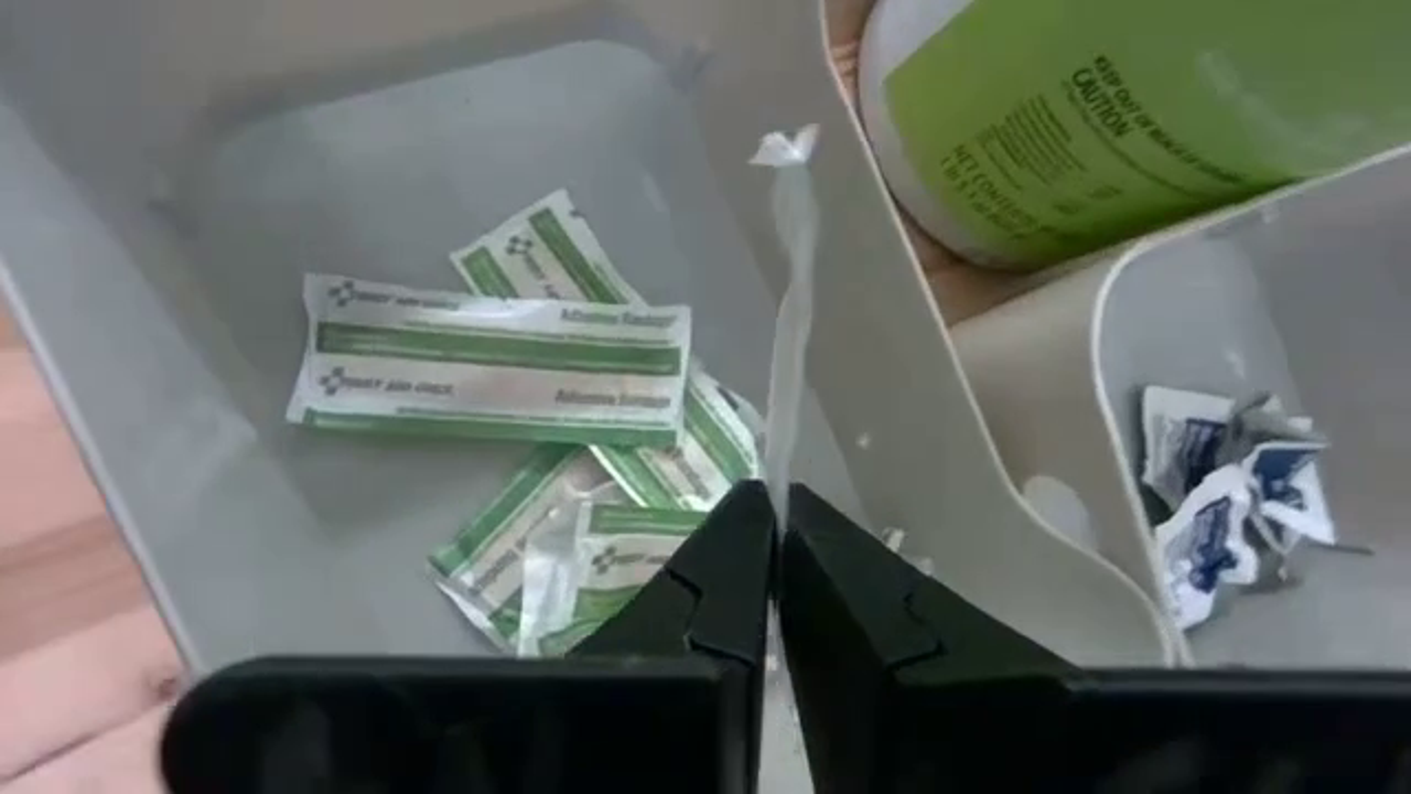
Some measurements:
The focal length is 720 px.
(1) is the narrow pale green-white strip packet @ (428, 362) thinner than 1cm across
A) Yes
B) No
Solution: B
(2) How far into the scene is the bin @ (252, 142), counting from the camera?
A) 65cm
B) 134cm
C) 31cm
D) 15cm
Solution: D
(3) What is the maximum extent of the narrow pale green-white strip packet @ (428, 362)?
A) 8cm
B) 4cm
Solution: A
